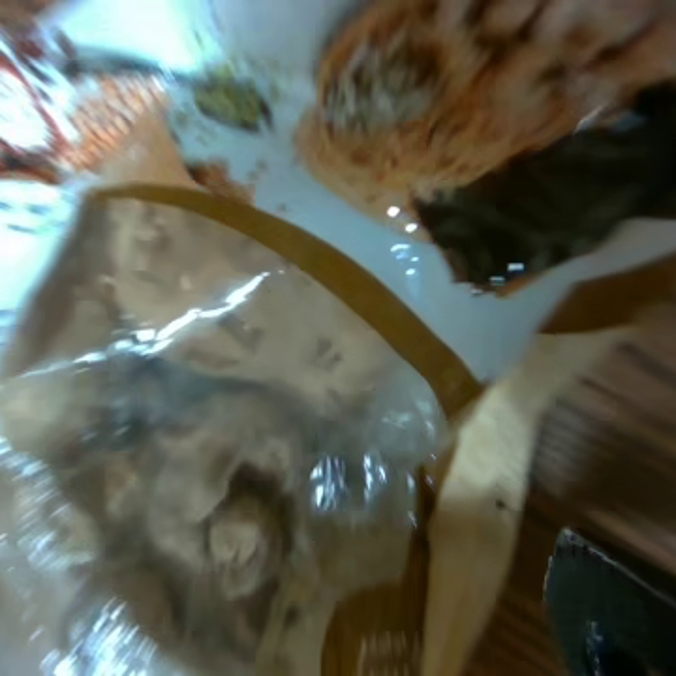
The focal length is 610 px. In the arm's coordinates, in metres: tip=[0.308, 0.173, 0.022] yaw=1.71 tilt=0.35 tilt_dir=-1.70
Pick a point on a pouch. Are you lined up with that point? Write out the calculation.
Pouch: at (216, 414)
Where the gripper would land: (275, 507)
Gap right in the image ≈ -0.012 m
Gap up in the image ≈ 0.015 m
Image right, in the arm's axes = (cos(yaw), sin(yaw)) = (cos(1.71), sin(1.71)) = (-0.139, 0.990)
Image up, in the arm's axes = (-sin(yaw), cos(yaw)) = (-0.990, -0.139)
Move = gap right · image right + gap up · image up = -0.012 · (-0.139, 0.990) + 0.015 · (-0.990, -0.139) = (-0.013, -0.014) m
Goal = tip + move = (0.308, 0.173) + (-0.013, -0.014) = (0.295, 0.159) m
Distance to move = √((-0.013)² + (-0.014)²) = 0.019 m
Lined up (within 0.02 m)? 0.019 < 0.02, so yes
